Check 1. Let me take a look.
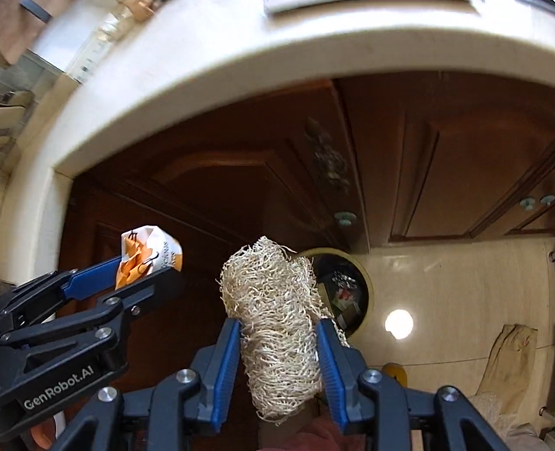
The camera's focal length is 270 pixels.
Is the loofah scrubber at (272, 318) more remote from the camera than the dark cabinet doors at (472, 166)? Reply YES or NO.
NO
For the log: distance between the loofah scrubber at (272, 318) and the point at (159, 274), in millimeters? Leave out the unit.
68
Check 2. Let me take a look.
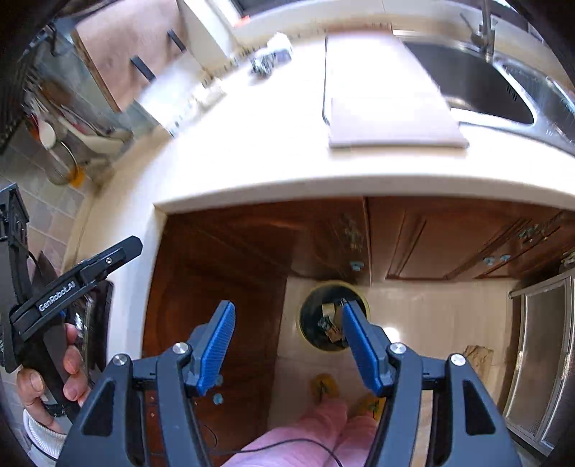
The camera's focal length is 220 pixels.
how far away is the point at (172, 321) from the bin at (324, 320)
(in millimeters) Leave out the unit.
607
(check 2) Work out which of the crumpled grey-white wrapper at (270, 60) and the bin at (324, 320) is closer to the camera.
crumpled grey-white wrapper
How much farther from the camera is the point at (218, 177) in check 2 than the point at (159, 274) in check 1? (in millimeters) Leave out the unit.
149
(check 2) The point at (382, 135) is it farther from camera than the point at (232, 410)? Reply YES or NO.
NO
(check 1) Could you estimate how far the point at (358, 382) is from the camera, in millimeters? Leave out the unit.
69
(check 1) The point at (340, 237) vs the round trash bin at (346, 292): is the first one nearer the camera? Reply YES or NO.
YES
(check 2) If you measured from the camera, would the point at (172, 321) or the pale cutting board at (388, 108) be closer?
pale cutting board at (388, 108)
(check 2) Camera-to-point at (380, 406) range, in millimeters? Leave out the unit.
636
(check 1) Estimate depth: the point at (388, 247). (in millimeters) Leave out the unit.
771
